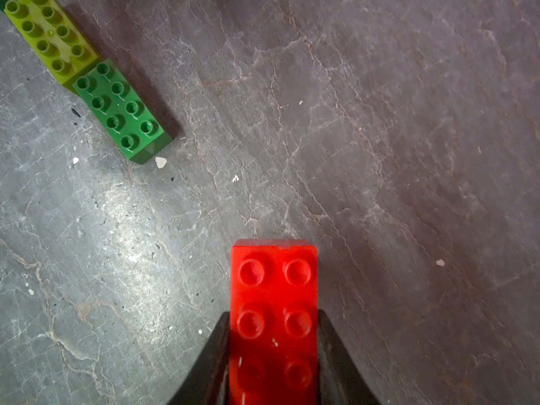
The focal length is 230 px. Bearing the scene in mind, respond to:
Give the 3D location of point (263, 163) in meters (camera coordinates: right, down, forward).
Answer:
(-0.006, -0.030, 0.184)

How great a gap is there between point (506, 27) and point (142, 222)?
354 mm

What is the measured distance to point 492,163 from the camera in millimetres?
199

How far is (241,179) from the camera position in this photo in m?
0.18

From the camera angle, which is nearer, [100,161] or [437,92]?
[100,161]

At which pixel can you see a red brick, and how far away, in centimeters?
(274,280), 8.2 centimeters

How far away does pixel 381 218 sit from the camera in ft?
0.62

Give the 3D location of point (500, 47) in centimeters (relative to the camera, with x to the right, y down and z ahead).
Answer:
(20.8, -13.0, 20.3)

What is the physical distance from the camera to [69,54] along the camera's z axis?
0.16 meters

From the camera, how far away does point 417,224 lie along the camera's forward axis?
0.629 feet

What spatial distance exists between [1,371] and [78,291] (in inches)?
2.83

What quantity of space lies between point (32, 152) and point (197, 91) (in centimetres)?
13.2

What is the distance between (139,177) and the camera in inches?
6.94

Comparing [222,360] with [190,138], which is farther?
[190,138]

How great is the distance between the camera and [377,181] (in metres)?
0.19

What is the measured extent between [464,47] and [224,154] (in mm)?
231

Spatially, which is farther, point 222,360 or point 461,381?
point 461,381

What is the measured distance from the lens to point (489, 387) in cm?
19.1
